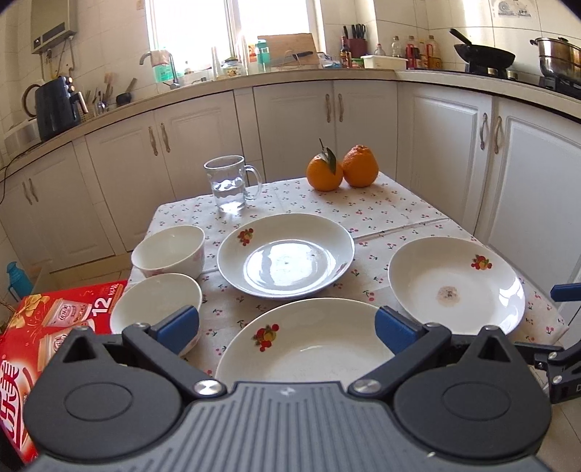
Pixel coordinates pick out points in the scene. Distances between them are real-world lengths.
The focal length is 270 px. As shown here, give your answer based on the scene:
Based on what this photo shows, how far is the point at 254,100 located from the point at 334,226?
3.107 feet

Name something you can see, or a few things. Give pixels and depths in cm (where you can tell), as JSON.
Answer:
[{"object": "countertop", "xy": [291, 73], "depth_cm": 100.5}, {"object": "red carton", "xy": [47, 327]}]

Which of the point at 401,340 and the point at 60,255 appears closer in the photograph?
the point at 401,340

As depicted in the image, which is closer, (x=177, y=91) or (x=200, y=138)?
(x=177, y=91)

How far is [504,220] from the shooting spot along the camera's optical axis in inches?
30.12

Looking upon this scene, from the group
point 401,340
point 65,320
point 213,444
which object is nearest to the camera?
point 213,444

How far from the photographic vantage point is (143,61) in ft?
3.406

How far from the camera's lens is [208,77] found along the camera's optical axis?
131.7 cm

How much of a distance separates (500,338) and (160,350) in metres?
0.113

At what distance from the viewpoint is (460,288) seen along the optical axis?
28.5 centimetres

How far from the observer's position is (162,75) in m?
1.229

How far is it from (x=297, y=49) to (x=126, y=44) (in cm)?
105.6

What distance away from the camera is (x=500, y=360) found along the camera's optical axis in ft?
0.203

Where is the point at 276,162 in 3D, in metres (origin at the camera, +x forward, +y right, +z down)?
(1.255, -0.055, -0.392)

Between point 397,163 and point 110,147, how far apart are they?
1492mm

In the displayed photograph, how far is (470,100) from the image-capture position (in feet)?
2.411

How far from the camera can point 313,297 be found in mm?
314

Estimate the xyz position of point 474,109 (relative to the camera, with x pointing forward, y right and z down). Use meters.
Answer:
(0.738, 0.699, -0.505)
